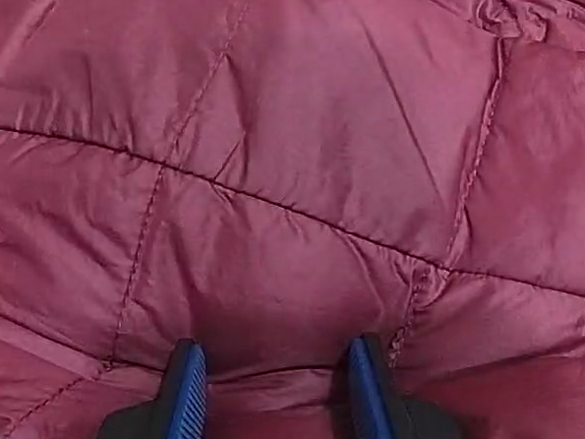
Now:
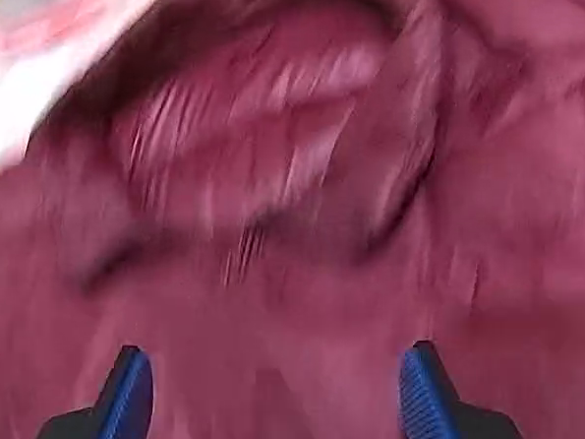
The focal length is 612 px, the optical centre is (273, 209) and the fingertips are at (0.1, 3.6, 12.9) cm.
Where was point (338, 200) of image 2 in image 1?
out of view
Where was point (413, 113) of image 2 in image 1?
out of view
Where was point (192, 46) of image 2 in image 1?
out of view
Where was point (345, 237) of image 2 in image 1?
out of view
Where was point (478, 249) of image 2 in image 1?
[544, 9]
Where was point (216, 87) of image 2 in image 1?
out of view
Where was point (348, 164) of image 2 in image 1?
out of view
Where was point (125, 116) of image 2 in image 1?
out of view
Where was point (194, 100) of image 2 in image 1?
out of view
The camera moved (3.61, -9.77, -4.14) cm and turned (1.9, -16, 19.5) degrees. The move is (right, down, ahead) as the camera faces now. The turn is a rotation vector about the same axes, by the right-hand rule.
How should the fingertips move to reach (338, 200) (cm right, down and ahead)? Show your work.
Match in image 1: out of view, so can't triangulate
Depth ≈ 20.9 cm
Right of the camera = (x − centre x) × depth / focal length = (338 − 273) × 20.9 / 612 = 2.2 cm
Down from the camera = (y − centre y) × depth / focal length = (200 − 209) × 20.9 / 612 = -0.3 cm
From the fingertips = (right, down, depth) − fingertips = (2.2, -0.3, 20.9) − (0.1, 3.6, 12.9) = (2.1, -3.9, 8.0) cm
Between the fingers? no
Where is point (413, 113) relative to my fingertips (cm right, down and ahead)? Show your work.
Match in image 1: out of view, so can't triangulate
Depth ≈ 19.9 cm
Right of the camera ≈ 4.7 cm
Down from the camera ≈ -3.2 cm
From the fingertips = (right, down, depth) − fingertips = (4.7, -3.2, 19.9) − (0.1, 3.6, 12.9) = (4.6, -6.8, 7.0) cm
Between the fingers? no
